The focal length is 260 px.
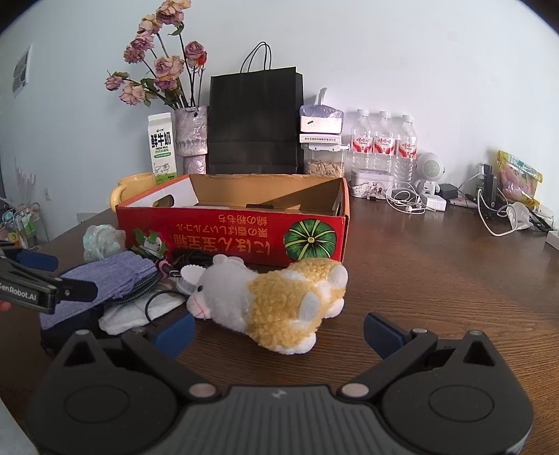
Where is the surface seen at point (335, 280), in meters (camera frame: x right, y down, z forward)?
(0.045, 0.023, 0.209)

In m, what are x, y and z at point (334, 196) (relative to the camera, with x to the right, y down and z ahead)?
(0.104, -0.108, 0.481)

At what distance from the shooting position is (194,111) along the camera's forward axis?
626 millimetres

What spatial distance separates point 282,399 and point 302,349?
128mm

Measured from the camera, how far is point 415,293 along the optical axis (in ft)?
0.87

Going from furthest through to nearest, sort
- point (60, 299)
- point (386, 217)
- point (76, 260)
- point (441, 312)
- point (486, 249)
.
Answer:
1. point (386, 217)
2. point (486, 249)
3. point (76, 260)
4. point (441, 312)
5. point (60, 299)

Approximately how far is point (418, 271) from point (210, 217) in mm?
271

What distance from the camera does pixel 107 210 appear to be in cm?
56.5

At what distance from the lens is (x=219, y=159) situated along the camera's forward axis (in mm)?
686

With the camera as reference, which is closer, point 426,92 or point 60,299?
point 60,299

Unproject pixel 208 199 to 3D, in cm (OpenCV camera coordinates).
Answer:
(-15.5, -11.5, 54.1)

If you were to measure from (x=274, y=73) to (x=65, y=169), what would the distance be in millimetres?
1258

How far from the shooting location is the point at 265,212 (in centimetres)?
28.3

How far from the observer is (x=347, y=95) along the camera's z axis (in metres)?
0.61

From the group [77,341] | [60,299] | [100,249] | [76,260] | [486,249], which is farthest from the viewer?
[486,249]

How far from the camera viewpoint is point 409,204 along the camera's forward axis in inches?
21.51

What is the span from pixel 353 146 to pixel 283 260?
47.8 centimetres

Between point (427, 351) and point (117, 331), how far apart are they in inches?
9.59

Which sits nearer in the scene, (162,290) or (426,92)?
(162,290)

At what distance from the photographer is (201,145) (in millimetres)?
681

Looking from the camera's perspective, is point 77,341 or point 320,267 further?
point 320,267

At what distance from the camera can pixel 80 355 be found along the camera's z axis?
0.210 ft

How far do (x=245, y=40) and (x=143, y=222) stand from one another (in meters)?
0.67
